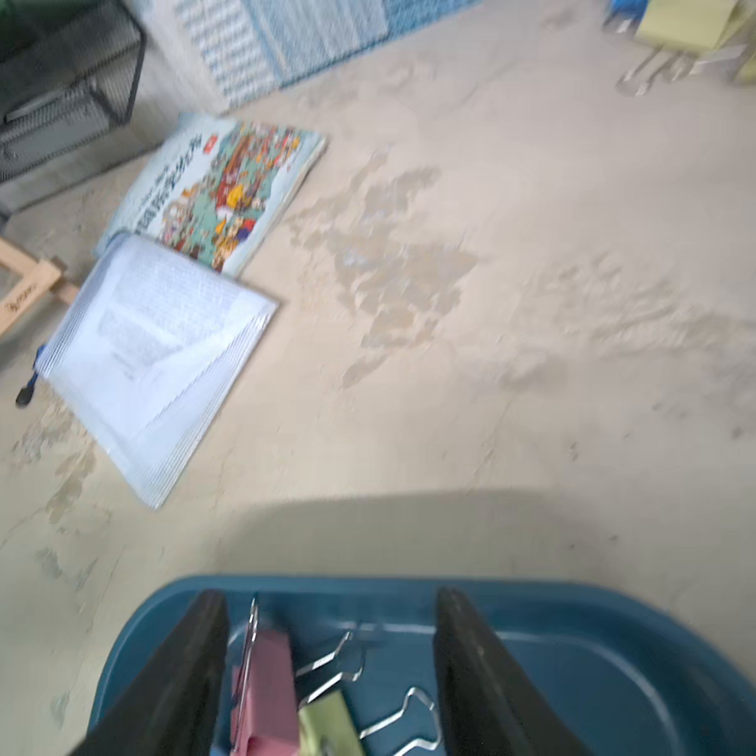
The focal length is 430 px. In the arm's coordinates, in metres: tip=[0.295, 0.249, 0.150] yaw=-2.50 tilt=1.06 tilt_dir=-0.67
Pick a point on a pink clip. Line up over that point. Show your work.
Pink clip: pixel (264, 682)
Where the gripper would land: (453, 633)
Offset right in the picture ≈ -0.080 m
Offset up in the picture ≈ -0.019 m
Picture right, in the arm's axes = (cos(yaw), sin(yaw)) = (cos(-2.50), sin(-2.50)) = (-0.801, -0.598)
Picture up, in the arm's axes = (-sin(yaw), cos(yaw)) = (0.598, -0.801)
Move = offset right × picture right + offset up × picture up = -0.080 × (-0.801, -0.598) + (-0.019) × (0.598, -0.801) = (0.053, 0.063) m
Target = tip + move = (0.295, 0.249) + (0.053, 0.063) = (0.348, 0.312) m
Length of the move = √(0.053² + 0.063²) = 0.082 m
Lined up before the move (within 0.02 m)? 0.082 ≥ 0.02, so no
